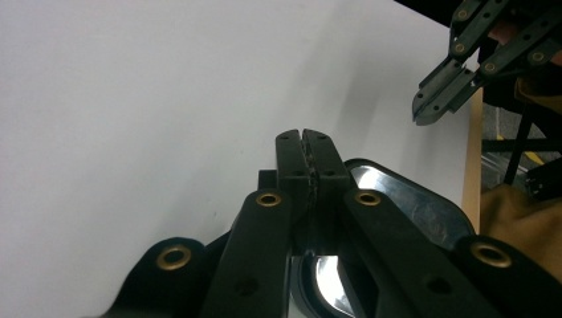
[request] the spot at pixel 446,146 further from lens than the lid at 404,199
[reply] yes
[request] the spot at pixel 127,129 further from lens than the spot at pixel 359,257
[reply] yes
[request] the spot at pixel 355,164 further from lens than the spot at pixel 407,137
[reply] no
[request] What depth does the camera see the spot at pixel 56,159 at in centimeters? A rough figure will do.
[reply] 19
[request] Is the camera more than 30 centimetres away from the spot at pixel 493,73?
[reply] no
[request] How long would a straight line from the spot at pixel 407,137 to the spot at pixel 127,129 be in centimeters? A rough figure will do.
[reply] 24
